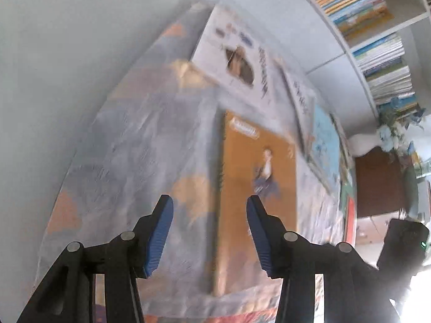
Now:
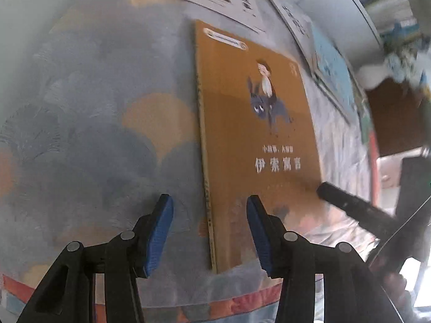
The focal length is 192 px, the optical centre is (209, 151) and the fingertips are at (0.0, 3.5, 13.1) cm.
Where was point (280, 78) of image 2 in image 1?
[278, 160]
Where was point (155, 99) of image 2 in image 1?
[192, 179]
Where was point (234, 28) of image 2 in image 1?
[252, 116]
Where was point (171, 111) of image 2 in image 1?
[201, 189]
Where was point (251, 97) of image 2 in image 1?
[255, 180]
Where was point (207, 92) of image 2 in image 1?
[226, 176]
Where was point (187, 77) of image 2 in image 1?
[214, 163]
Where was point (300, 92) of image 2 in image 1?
[291, 171]
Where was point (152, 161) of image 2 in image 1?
[184, 224]
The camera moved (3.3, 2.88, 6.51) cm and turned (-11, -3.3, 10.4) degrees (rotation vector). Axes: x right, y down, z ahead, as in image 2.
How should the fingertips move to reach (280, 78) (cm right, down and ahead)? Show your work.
Match in image 1: (278, 160)
Lens distortion: too large to triangulate
Estimated depth ≈ 20.7 cm
Right of the camera ≈ 8.5 cm
Down from the camera ≈ -8.8 cm
Offset = (right, down, depth) - fingertips = (8.5, -8.8, 20.7) - (0.0, 3.5, 13.1) = (8.5, -12.3, 7.6) cm
Would the fingertips close on that exact spot? no
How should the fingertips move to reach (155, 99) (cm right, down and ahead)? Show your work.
Match in image 1: (192, 179)
Lens distortion: small
Without the rotation = (192, 179) rotated by (11, 3.3, -10.4) degrees = (205, 144)
Disparity in x = 205 - 155 = 50 px
Pixels from centre = 205 - 209 = -4 px
Depth = (focal length × move right - pixels from centre × move ahead) / disparity = (192 × 3.3 - (-4) × 6.51) / 50 = (633.6 - (-26.04)) / 50 = 659.64 / 50 = 13.2 cm
Right of the camera ≈ -4.0 cm
Down from the camera ≈ -3.8 cm
Offset = (right, down, depth) - fingertips = (-4.0, -3.8, 13.2) - (0.0, 3.5, 13.1) = (-4.0, -7.3, 0.1) cm
Would the fingertips close on that exact spot? no
